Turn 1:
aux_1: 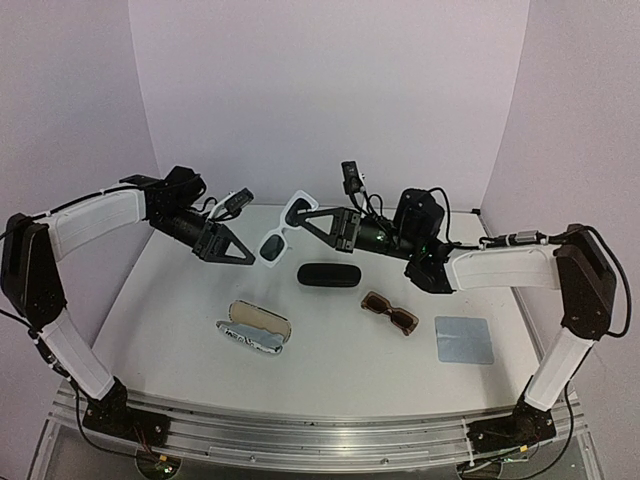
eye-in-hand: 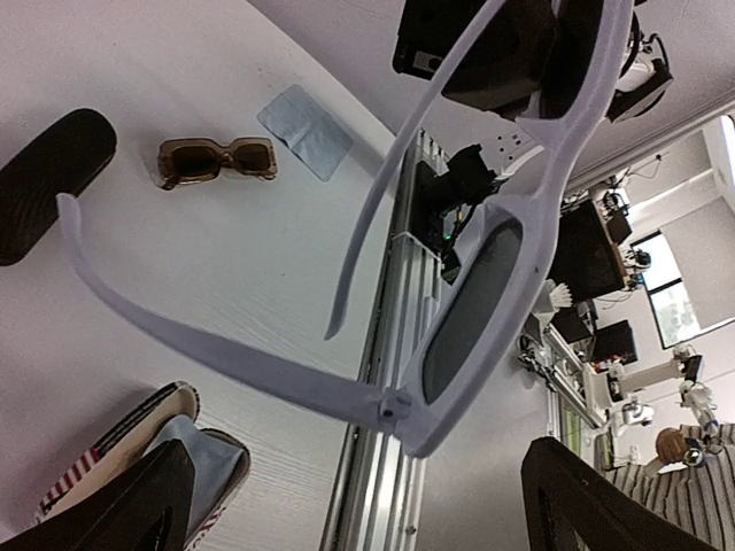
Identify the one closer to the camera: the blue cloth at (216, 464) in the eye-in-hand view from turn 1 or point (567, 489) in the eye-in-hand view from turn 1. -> point (567, 489) in the eye-in-hand view from turn 1
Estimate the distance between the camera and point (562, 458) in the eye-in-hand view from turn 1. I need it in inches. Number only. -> 3.0
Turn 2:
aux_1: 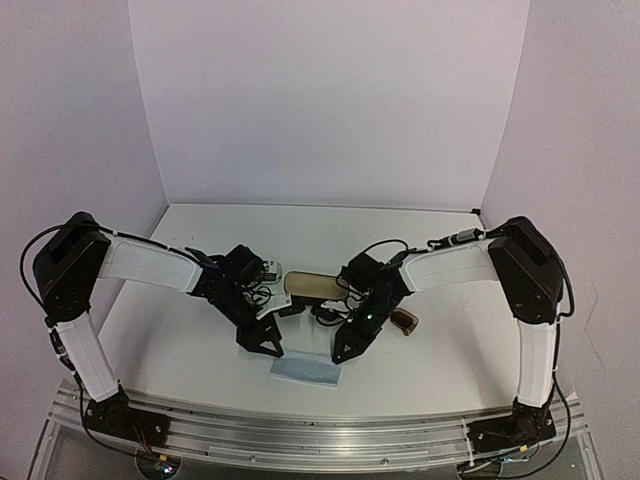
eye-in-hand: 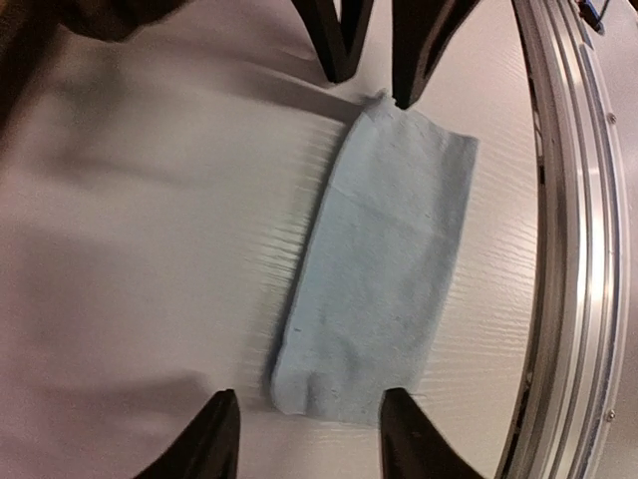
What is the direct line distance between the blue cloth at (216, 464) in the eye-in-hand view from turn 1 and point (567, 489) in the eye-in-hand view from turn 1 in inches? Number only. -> 10.0
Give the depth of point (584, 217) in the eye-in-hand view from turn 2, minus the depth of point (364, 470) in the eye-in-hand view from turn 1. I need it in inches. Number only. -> -7.9
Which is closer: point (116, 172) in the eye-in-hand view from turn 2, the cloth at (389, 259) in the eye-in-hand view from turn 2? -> point (116, 172) in the eye-in-hand view from turn 2
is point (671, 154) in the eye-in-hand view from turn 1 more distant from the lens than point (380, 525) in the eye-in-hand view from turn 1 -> yes
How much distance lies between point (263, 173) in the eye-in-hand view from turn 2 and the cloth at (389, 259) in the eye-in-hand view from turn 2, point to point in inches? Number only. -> 2.4
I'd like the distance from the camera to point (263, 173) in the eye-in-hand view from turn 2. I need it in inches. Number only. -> 5.1
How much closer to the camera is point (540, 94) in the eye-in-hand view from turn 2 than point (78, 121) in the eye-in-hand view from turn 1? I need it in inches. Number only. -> 2.6
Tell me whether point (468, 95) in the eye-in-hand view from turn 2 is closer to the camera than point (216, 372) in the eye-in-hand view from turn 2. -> no
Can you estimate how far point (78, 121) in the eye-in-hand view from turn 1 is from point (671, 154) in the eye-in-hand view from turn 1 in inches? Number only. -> 194.0
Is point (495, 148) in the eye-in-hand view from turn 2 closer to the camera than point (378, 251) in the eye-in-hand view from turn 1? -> yes
